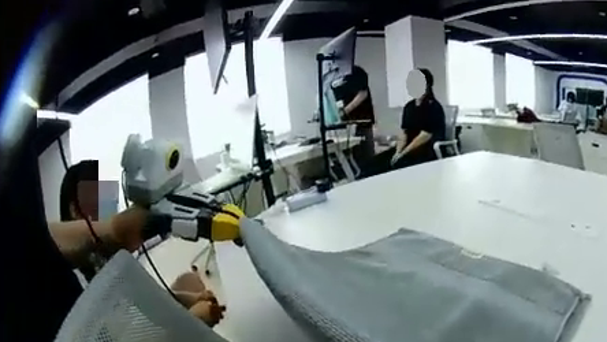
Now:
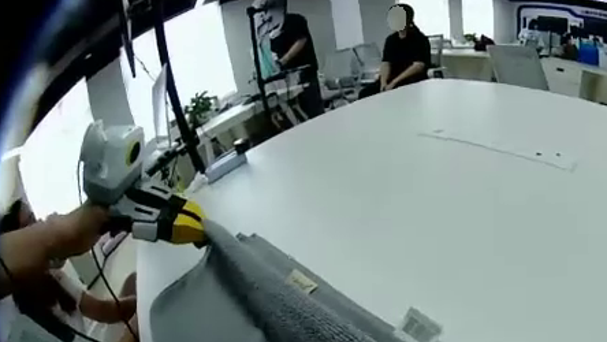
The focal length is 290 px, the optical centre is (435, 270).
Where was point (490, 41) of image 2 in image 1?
[531, 113]
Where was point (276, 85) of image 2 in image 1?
[337, 134]
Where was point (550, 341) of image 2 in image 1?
[572, 341]
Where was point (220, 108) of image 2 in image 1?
[276, 144]
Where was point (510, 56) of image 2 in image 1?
[550, 131]
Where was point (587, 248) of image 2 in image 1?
[599, 291]
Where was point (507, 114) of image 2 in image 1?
[547, 190]
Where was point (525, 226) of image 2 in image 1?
[557, 275]
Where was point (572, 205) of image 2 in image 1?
[591, 263]
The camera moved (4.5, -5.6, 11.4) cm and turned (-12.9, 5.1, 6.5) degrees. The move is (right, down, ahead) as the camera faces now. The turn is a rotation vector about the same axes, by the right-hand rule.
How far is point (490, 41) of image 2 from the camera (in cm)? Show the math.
Match in image 1: (531, 113)
Lens distortion: too large to triangulate
Estimated depth ≈ 276.2 cm
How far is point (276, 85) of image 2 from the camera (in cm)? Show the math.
Match in image 1: (337, 134)
Lens distortion: too large to triangulate
Estimated depth ≈ 164.2 cm
